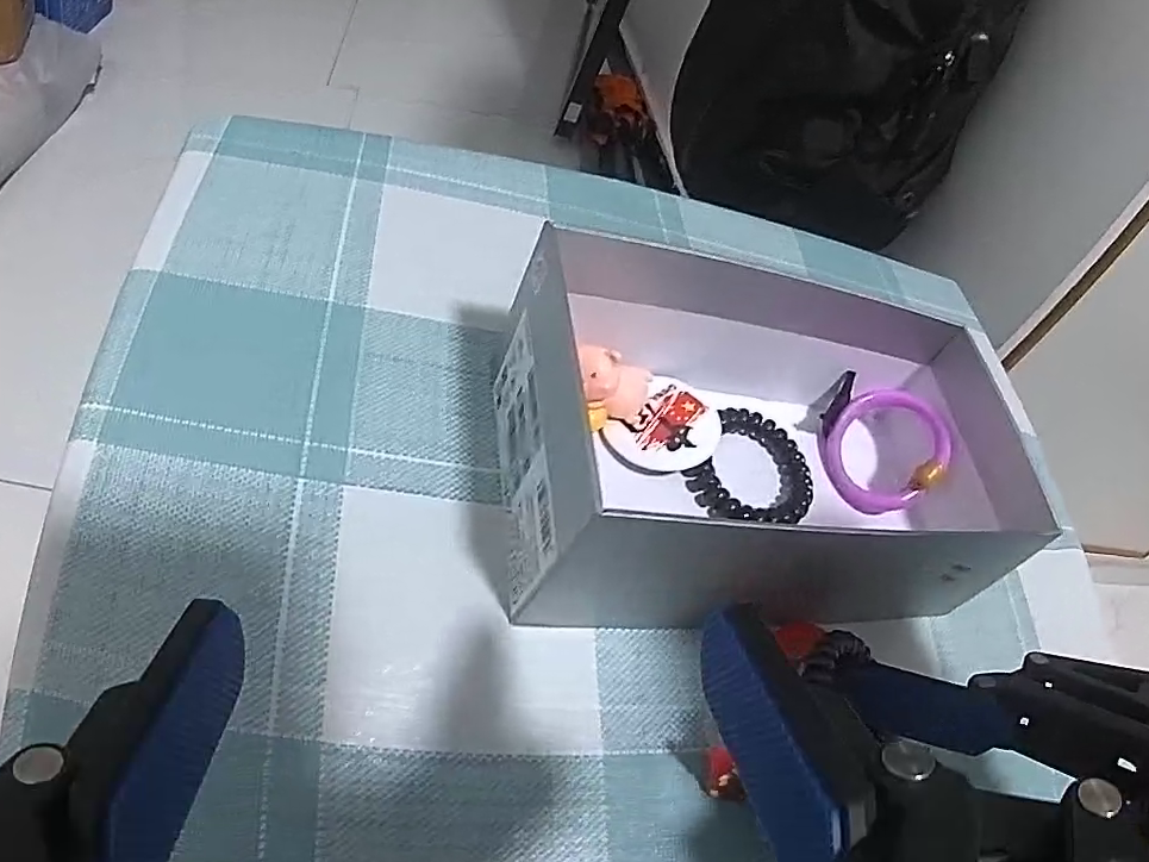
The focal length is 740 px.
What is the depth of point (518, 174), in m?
0.322
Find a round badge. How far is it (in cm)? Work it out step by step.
Location: (672, 432)
Edges: (642, 407), (694, 466)
Size in the image = sqrt((694 - 642)**2 + (466 - 407)**2) = 79 px
Actual size ~ 2.7 cm
Distance from the camera = focal length * actual size / size in the image = 740 * 2.7 / 79 = 25.3 cm
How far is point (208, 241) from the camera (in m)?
0.249
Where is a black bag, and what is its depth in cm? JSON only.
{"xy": [843, 51], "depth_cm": 41.6}
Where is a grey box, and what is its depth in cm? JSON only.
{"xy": [605, 541], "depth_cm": 15.8}
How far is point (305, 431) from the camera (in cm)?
21.5
